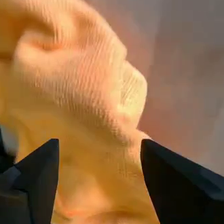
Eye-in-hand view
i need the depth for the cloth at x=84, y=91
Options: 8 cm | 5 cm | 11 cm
11 cm
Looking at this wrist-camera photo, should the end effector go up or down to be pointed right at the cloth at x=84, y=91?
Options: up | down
up
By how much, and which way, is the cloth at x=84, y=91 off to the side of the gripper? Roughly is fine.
Left 1 cm
